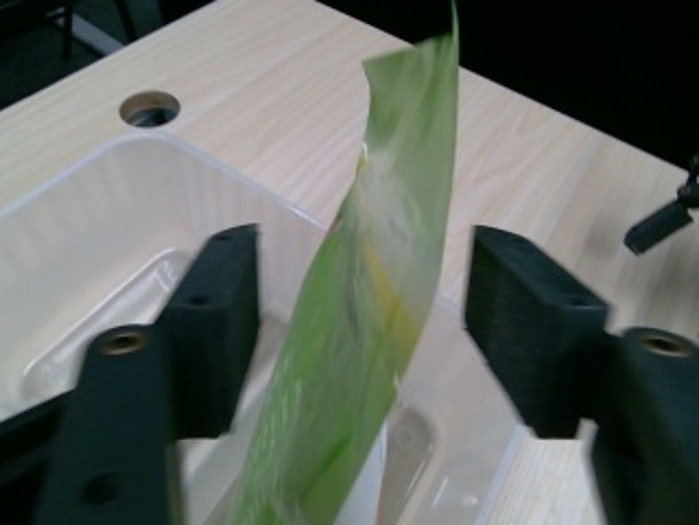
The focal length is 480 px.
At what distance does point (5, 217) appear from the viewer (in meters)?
0.209

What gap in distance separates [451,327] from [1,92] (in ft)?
5.069

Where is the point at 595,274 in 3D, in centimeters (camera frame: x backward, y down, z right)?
(-35.4, 0.9, 18.0)

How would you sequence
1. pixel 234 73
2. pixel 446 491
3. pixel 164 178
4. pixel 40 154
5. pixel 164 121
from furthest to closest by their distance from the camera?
pixel 234 73 → pixel 164 121 → pixel 40 154 → pixel 164 178 → pixel 446 491

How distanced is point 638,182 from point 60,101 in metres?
0.502

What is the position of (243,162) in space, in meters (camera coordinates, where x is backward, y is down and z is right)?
(-0.374, -0.079, -0.084)

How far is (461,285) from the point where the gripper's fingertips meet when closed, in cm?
23.1

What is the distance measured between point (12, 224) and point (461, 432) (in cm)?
24.9

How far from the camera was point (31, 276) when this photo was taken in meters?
0.235

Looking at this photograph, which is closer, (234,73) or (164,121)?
(164,121)

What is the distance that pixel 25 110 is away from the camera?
37.9cm

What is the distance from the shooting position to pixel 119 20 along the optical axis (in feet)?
4.971

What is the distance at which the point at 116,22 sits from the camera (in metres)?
1.507

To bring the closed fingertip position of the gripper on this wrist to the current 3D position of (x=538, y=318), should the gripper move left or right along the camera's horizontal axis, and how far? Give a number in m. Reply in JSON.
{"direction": "right", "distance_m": 0.026}

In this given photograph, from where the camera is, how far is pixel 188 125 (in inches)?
15.38

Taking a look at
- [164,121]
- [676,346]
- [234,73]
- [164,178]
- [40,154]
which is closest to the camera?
[676,346]

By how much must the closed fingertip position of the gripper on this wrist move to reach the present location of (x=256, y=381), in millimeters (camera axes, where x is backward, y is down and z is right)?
(-157, 66, -59)

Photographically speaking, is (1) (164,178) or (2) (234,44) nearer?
(1) (164,178)

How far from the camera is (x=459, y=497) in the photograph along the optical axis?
0.654 ft

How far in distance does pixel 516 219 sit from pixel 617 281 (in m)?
0.084

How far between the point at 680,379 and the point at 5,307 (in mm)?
272

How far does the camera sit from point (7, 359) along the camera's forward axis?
24.3 cm

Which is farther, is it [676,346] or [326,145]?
[326,145]

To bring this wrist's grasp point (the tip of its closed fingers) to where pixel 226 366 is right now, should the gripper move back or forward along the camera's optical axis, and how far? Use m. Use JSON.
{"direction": "back", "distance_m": 0.035}

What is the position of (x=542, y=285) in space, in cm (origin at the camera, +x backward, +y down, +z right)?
(-8.5, 0.4, 3.4)

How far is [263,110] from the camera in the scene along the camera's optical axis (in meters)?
0.413

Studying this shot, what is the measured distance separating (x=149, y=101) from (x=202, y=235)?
0.180 meters
